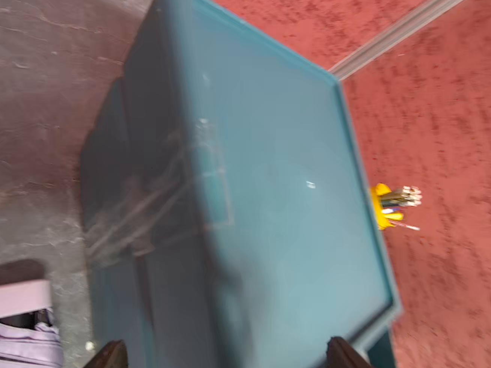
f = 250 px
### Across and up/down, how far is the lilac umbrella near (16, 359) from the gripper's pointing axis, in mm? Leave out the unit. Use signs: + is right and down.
-166, 103

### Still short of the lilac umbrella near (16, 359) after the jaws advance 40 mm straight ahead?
Yes

